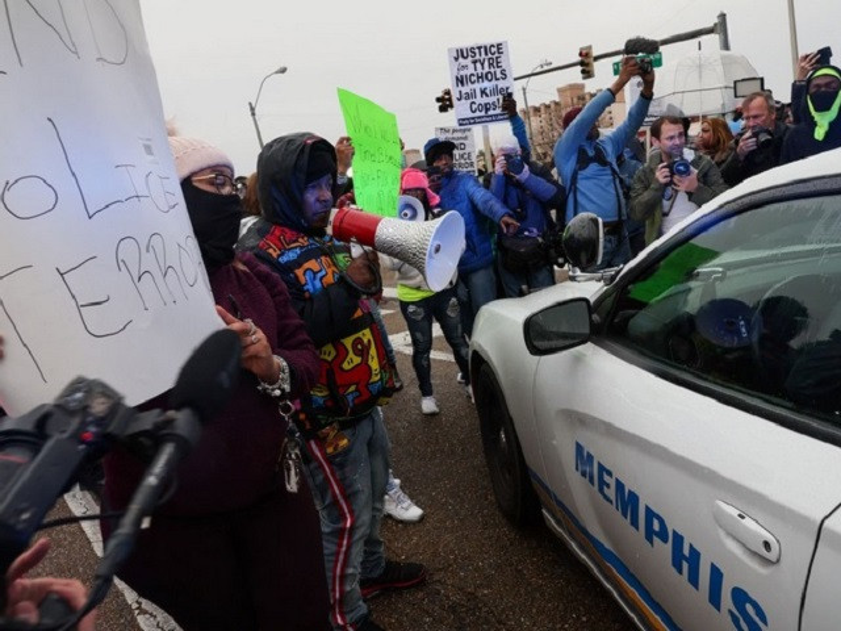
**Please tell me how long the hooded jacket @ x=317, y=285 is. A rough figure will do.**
0.9 m

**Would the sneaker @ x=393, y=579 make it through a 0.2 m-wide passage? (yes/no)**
yes

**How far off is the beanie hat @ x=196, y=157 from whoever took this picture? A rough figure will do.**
2.0 m

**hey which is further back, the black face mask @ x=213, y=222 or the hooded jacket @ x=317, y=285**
the hooded jacket

